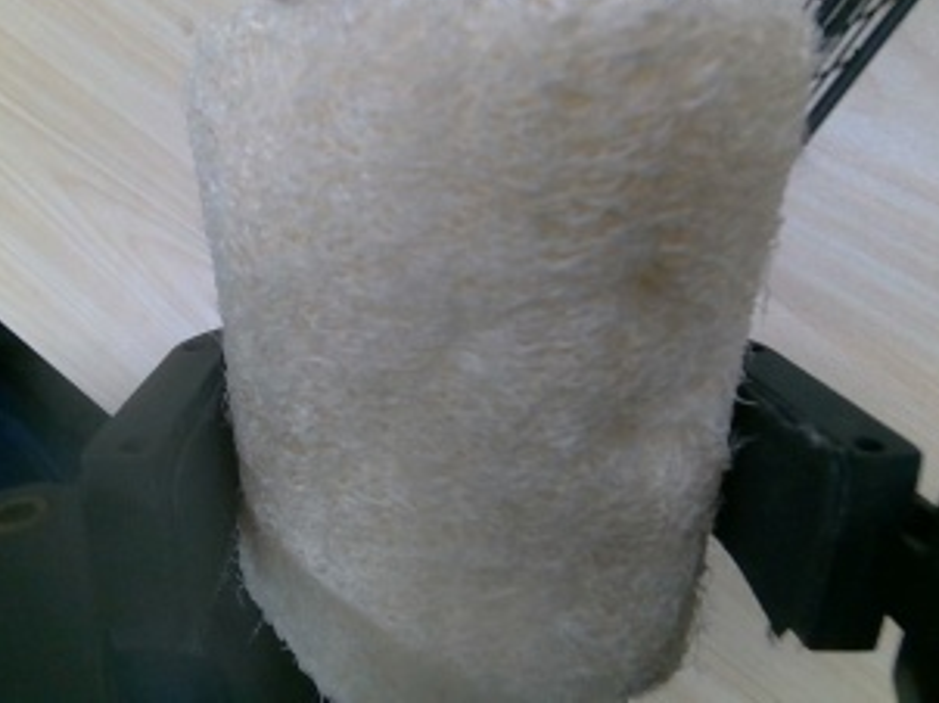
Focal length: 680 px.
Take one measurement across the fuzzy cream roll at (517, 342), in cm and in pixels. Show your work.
True size ~ 5.2 cm
Opposite edges: (225, 342), (744, 342)
Apparent size = 744 - 225 = 519 px
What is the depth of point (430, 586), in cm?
7.0
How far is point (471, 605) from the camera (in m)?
0.07
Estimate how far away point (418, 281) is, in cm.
5.7
